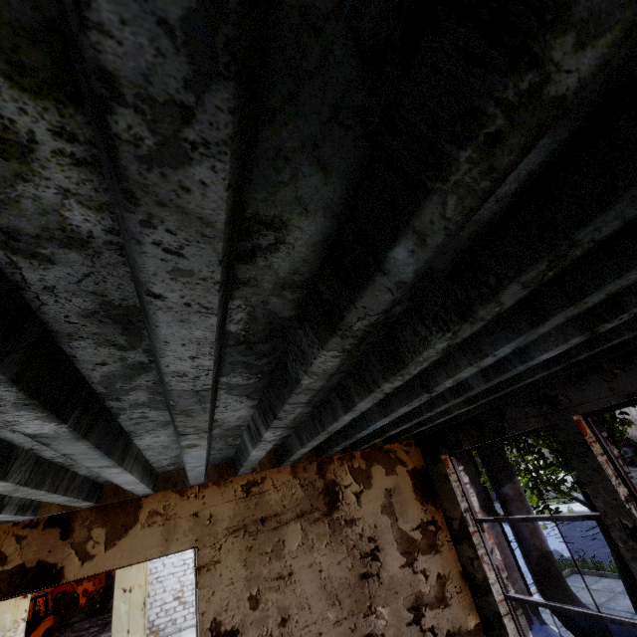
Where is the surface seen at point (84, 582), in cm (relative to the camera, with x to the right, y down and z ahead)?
(-2207, 2488, 2998)

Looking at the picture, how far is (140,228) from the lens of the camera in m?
0.54

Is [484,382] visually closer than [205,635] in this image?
Yes

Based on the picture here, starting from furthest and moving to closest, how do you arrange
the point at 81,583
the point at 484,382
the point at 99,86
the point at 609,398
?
the point at 81,583, the point at 609,398, the point at 484,382, the point at 99,86

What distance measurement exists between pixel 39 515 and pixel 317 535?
116 inches

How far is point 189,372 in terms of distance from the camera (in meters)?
1.07

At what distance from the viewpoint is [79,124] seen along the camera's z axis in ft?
1.74

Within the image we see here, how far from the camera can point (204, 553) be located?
11.4ft

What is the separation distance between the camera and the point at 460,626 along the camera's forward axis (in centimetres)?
383

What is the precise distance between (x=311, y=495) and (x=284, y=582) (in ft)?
3.00

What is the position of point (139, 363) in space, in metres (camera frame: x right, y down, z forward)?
(-0.72, 0.18, 1.28)

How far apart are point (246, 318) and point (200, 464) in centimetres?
204

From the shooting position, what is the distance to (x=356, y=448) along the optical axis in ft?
14.1

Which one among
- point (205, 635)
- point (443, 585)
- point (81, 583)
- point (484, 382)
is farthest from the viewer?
point (81, 583)

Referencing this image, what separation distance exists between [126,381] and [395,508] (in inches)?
164

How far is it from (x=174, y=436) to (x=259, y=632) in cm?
259

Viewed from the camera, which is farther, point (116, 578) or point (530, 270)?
point (116, 578)

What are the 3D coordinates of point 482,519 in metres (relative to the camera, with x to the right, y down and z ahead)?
(2.05, 2.51, 3.99)

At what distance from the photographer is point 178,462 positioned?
3.22m

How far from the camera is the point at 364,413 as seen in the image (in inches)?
115

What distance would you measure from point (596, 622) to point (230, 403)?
8067 mm

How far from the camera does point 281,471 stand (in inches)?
163

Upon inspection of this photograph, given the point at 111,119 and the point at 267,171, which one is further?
the point at 267,171
